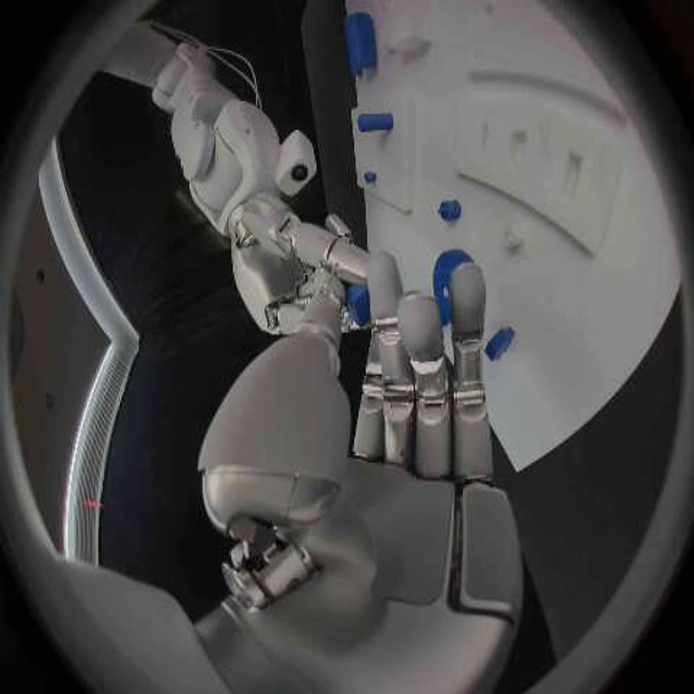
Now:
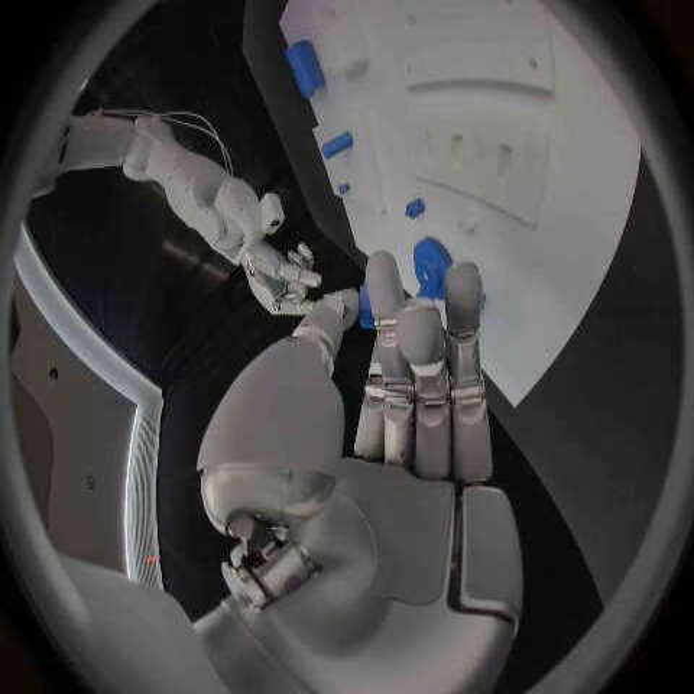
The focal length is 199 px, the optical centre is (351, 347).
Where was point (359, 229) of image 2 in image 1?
[375, 227]
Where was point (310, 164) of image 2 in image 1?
[338, 147]
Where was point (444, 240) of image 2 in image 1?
[476, 255]
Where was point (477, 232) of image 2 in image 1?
[521, 251]
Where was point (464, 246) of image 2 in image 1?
[500, 266]
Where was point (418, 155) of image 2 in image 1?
[468, 149]
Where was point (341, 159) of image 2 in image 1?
[375, 145]
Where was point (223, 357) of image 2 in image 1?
[206, 326]
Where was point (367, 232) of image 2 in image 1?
[385, 232]
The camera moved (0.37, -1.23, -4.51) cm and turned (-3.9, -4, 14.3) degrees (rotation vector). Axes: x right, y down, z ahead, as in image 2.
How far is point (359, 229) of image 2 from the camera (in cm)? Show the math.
In image 1: (375, 227)
Lens distortion: too large to triangulate
Depth: about 35.7 cm
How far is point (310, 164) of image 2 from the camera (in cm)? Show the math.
In image 1: (338, 147)
Lens distortion: too large to triangulate
Depth: about 39.7 cm
